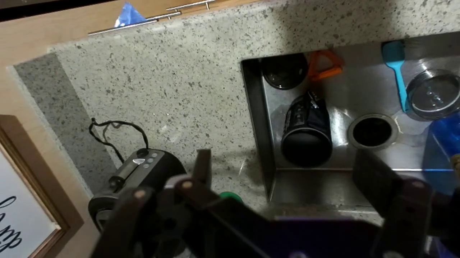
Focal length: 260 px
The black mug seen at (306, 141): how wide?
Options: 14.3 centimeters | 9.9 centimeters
9.9 centimeters
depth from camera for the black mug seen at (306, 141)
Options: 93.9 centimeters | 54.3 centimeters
54.3 centimeters
